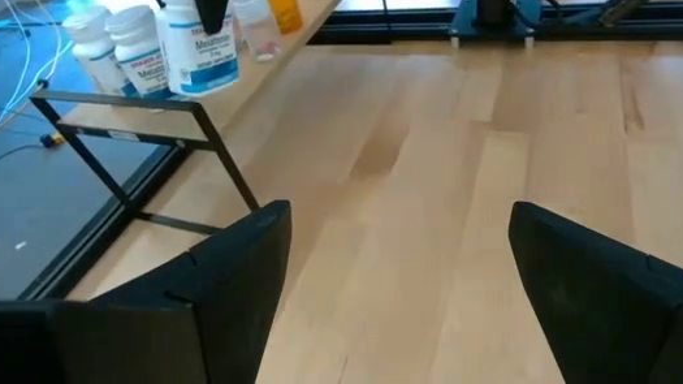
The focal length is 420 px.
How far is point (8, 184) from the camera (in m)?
2.099
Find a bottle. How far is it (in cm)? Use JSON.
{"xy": [93, 51], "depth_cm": 36.9}
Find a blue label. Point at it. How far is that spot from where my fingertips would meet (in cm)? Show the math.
Where the fingertips would meet: at (400, 227), depth ~ 11.0 cm
Blue label: at (217, 76), depth ~ 33.1 cm
Ahead = object depth - fingertip depth = 33.1 - 11.0 = 22.1 cm
Right of the fingertips ~ -12.3 cm
Down from the fingertips ~ -8.0 cm
Total distance = sqrt(ahead**2 + right**2 + down**2) = sqrt(22.1**2 + (-12.3)**2 + (-8.0)**2) = 26.5 cm
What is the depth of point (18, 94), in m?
2.804
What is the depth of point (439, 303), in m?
0.353
